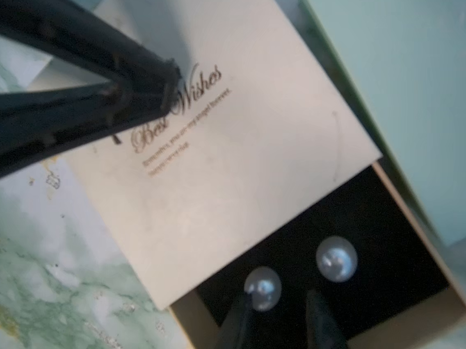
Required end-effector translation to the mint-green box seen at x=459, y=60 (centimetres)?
4.9 cm to the right, 7.5 cm up and 1.3 cm forward.
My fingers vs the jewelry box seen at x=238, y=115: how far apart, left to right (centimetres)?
1.1 cm to the left.
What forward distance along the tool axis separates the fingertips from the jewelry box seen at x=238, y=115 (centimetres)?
Around 2.0 cm to go.
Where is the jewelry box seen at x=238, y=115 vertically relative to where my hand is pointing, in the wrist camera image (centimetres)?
Target offset 5.8 cm up.
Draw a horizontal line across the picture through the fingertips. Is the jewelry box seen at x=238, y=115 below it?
No.
